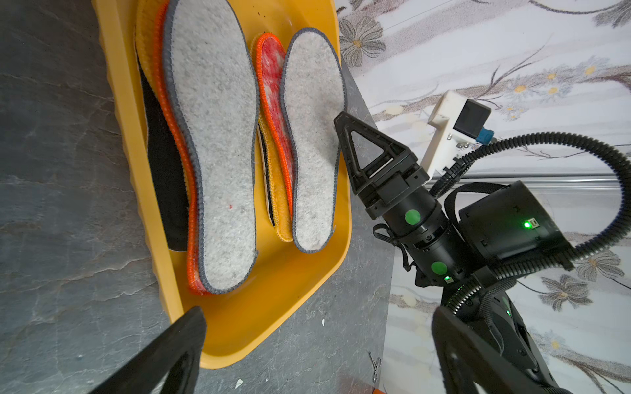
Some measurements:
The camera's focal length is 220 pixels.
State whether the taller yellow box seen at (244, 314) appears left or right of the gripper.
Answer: Compared with the jaws, the taller yellow box seen at (244, 314) is off to the left.
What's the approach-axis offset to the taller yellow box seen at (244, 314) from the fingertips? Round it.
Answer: Counting only the direction the gripper points, the taller yellow box seen at (244, 314) is ahead of the jaw tips by 8 cm.
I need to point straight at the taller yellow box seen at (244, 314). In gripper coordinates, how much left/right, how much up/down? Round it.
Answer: Aligning the claw with the taller yellow box seen at (244, 314) in gripper coordinates takes 8 cm left and 11 cm down.
